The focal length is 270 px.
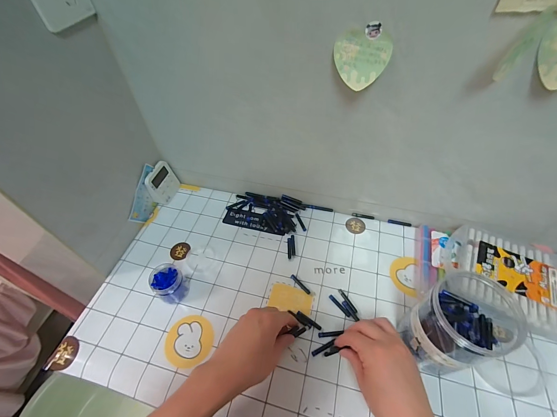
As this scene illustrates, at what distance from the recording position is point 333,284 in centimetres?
50.2

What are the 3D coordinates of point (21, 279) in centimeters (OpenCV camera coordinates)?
(-68.3, 18.9, 72.5)

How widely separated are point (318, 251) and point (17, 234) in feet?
3.434

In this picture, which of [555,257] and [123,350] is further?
[555,257]

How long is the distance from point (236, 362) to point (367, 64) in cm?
40.6

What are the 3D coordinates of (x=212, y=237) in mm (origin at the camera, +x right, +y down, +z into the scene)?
(-138, 60, 573)

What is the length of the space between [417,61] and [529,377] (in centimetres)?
49.0

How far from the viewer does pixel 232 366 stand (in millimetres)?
324

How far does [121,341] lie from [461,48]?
0.637 meters

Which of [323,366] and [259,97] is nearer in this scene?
[323,366]

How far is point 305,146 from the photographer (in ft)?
1.681

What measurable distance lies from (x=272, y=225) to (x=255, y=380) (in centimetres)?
30.6

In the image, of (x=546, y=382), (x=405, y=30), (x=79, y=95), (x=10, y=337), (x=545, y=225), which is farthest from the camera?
(x=10, y=337)

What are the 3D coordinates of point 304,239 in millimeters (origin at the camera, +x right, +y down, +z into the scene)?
(53, 64, 565)

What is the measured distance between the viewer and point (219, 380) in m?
0.314

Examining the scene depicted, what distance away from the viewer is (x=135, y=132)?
0.674 meters

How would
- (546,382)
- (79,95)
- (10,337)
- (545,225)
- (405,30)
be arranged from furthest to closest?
(10,337) → (79,95) → (545,225) → (546,382) → (405,30)

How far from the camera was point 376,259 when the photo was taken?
536mm

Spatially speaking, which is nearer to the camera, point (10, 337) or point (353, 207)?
point (353, 207)

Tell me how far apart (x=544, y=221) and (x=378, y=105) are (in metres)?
0.379

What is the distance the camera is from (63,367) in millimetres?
422

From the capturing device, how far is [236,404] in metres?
0.393

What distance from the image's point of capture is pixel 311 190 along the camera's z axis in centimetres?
59.0
